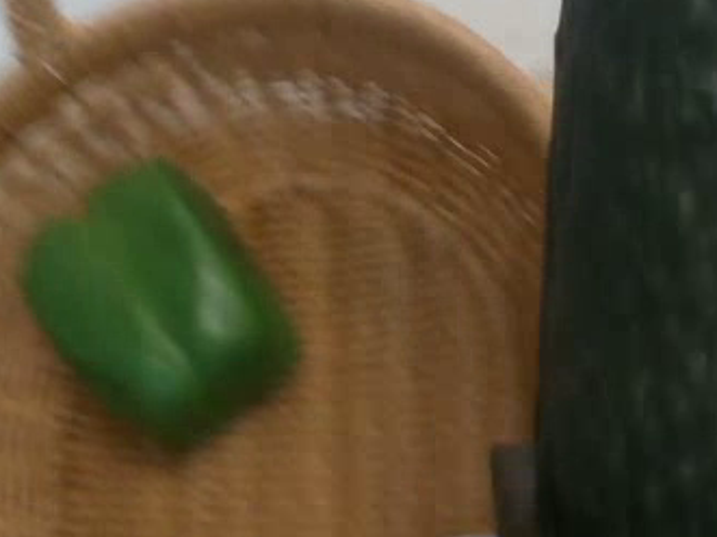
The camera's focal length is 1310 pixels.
Quick one: the pepper at (x=161, y=330) or the spot at (x=564, y=375), which is farther out from the camera?
the pepper at (x=161, y=330)
What is the depth value of the spot at (x=332, y=66), in cm? A rough figure will do.
44 cm
Estimate the camera's range to the spot at (x=663, y=92). Give it in cm. A rough figure will do.
14 cm
What depth does the camera see the spot at (x=42, y=260) at, in cm? A rough figure will do.
41 cm
